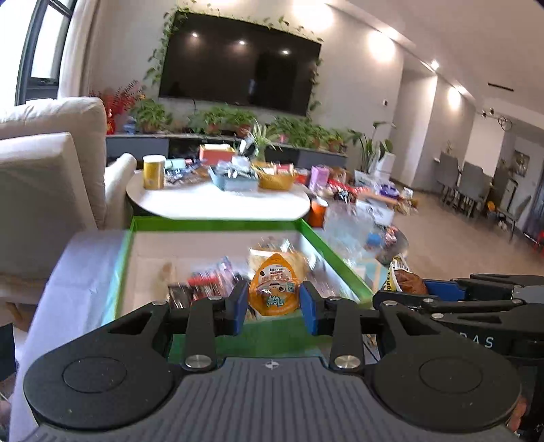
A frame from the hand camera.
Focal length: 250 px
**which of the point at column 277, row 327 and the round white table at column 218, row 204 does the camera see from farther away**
The round white table at column 218, row 204.

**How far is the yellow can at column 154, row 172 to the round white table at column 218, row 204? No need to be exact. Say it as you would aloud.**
Twenty-eight centimetres.

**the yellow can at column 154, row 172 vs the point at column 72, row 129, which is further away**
The yellow can at column 154, row 172.

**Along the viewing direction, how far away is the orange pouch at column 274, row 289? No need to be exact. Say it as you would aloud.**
Fourteen centimetres.

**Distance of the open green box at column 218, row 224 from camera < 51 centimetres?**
Yep.

